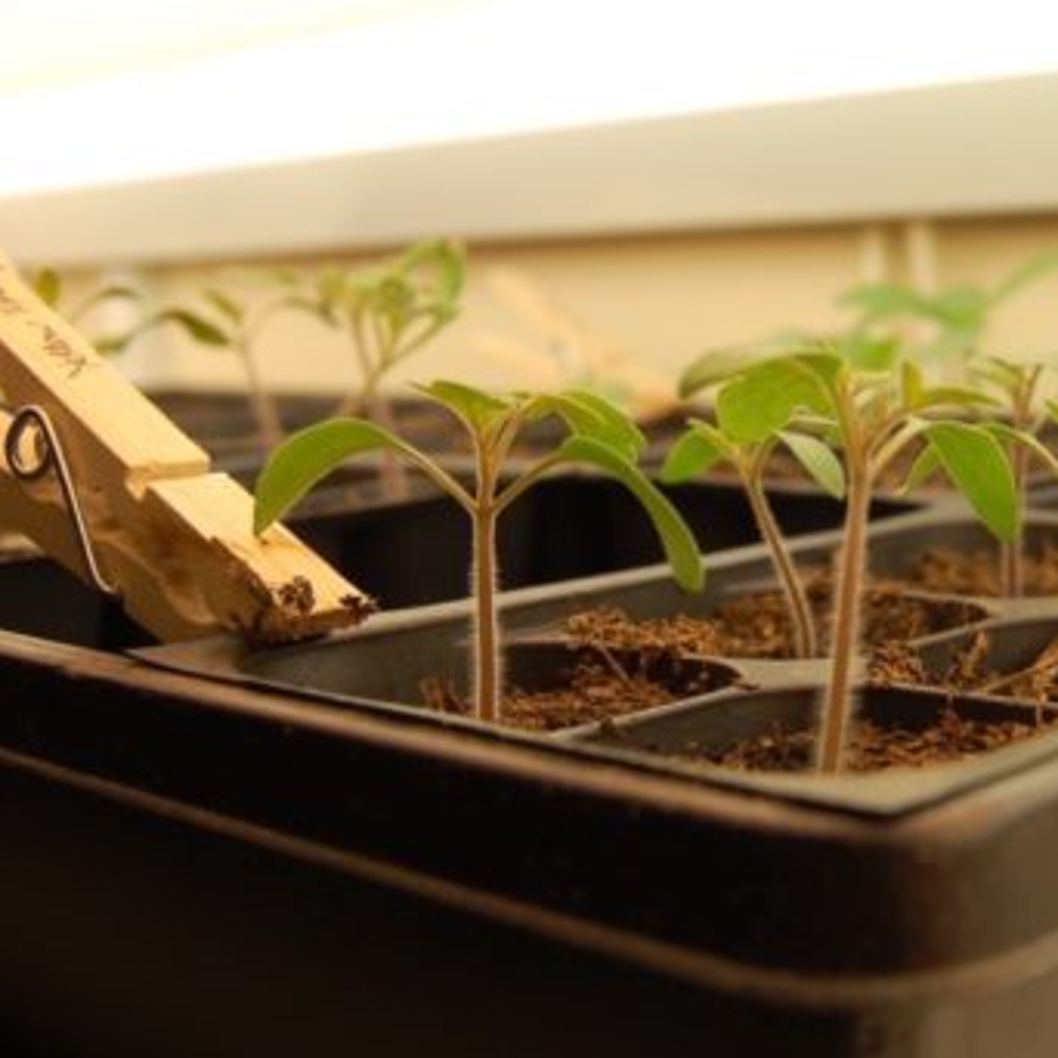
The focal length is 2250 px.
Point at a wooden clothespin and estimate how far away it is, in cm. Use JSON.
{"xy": [91, 462], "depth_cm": 29.2}
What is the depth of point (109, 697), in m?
0.256
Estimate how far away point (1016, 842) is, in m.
0.206
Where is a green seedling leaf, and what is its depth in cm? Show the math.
Location: (317, 462)
Endpoints: (258, 496), (385, 428)
Size in the image = sqrt((385 - 258)**2 + (496 - 428)**2) = 144 px
True size ~ 1.7 cm
Depth = focal length * true size / size in the image = 2250 * 1.7 / 144 = 26.6 cm
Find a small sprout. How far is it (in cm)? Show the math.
Location: (487, 487)
Endpoints: (267, 465), (675, 508)
Size in the image = sqrt((675 - 267)**2 + (508 - 465)**2) = 410 px
True size ~ 5.1 cm
Depth = focal length * true size / size in the image = 2250 * 5.1 / 410 = 28.0 cm
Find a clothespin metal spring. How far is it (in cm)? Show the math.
Location: (41, 465)
Endpoints: (17, 409), (112, 598)
Size in the image = sqrt((112 - 17)**2 + (598 - 409)**2) = 212 px
True size ~ 2.8 cm
Depth = focal length * true size / size in the image = 2250 * 2.8 / 212 = 29.7 cm
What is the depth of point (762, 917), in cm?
20.4
